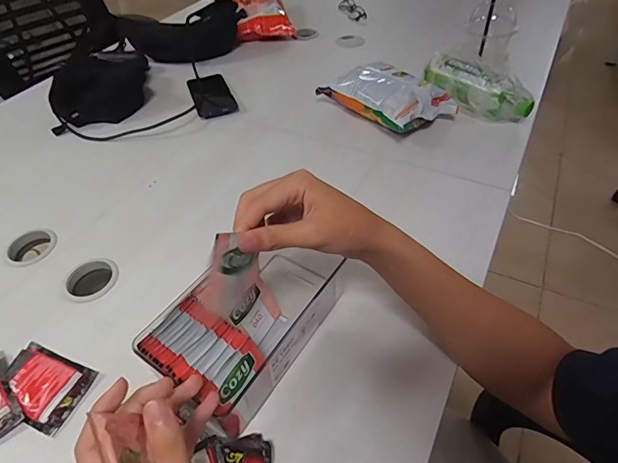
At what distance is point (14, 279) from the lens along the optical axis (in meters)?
0.515

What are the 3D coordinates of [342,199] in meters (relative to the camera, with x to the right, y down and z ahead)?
(0.028, -0.028, 0.345)

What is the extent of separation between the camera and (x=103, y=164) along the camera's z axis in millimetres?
664

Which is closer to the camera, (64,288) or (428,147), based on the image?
(64,288)

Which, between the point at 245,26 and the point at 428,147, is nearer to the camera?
the point at 428,147

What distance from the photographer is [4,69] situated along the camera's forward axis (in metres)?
1.234

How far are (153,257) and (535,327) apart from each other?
1.474 ft

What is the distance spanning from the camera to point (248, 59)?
2.964 ft

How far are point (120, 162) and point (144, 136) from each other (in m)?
0.077

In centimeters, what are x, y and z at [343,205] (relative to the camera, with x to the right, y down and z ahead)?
(2.8, -2.2, 33.9)

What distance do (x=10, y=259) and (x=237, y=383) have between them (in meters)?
0.394

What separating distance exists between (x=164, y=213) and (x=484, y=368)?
0.458 metres

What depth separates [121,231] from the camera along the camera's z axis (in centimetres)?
56.2

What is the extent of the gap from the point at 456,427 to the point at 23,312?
0.572 m

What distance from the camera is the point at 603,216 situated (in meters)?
1.452

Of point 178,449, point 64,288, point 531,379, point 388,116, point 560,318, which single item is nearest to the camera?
point 178,449

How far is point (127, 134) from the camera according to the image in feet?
2.364

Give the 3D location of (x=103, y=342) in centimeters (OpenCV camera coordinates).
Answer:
(-23.3, 12.6, 44.8)

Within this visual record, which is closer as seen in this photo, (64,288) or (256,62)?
(64,288)

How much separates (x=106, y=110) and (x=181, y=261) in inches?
17.04

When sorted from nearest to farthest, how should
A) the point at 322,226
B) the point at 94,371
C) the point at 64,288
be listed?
the point at 322,226
the point at 94,371
the point at 64,288

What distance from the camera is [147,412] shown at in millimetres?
256

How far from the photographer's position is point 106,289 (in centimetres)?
50.0
